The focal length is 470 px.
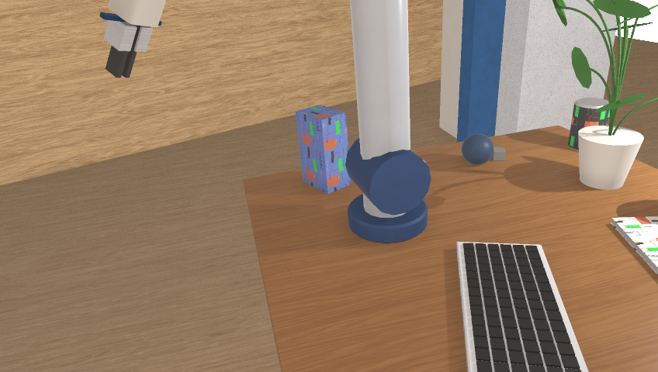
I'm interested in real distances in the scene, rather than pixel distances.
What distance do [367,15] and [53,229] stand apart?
8.098 feet

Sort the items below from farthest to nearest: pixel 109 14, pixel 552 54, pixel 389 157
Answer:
pixel 552 54 > pixel 389 157 > pixel 109 14

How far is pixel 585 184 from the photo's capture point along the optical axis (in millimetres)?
938

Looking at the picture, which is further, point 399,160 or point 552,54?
point 552,54

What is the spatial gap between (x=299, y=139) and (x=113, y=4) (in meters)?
0.49

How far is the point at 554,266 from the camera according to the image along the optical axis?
28.16 inches

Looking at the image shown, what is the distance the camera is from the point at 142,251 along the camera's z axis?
2266 millimetres

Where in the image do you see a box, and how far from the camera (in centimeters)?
(323, 147), 94.0 centimeters

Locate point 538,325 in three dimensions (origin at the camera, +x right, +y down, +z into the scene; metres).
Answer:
(0.260, 0.174, 0.585)

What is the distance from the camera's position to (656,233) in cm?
75.2

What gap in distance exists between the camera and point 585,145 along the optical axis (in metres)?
0.90

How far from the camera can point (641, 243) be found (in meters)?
0.73

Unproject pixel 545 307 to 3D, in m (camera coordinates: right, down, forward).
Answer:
(0.283, 0.158, 0.613)

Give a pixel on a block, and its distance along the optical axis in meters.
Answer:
(499, 154), 1.063 meters

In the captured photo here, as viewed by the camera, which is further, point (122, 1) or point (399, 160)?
point (399, 160)

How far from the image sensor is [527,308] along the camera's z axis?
61.6cm

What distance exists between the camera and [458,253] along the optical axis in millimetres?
743

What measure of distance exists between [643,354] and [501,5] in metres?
2.38

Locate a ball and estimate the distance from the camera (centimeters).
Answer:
[477, 149], 102.1 centimeters

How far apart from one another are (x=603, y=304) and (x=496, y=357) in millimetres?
201
